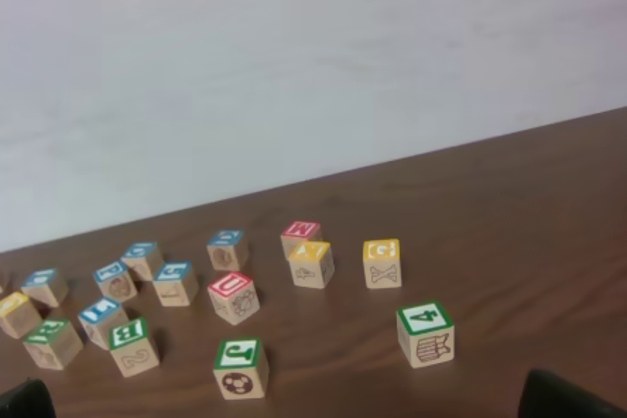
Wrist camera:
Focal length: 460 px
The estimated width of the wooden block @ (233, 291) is 1.5 in.
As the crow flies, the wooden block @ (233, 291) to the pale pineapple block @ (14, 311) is 8.6 in.
